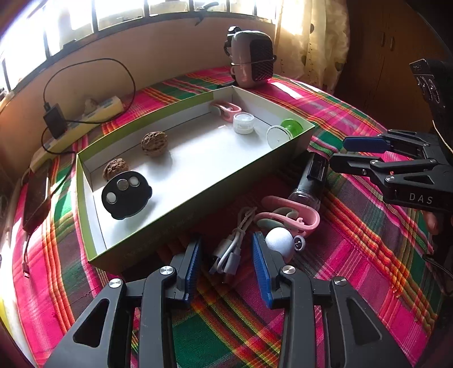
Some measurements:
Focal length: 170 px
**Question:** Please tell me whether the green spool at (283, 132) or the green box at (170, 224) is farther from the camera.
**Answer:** the green spool

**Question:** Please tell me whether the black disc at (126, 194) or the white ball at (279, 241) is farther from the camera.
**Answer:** the black disc

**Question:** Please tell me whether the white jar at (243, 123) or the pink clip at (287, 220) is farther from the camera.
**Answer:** the white jar

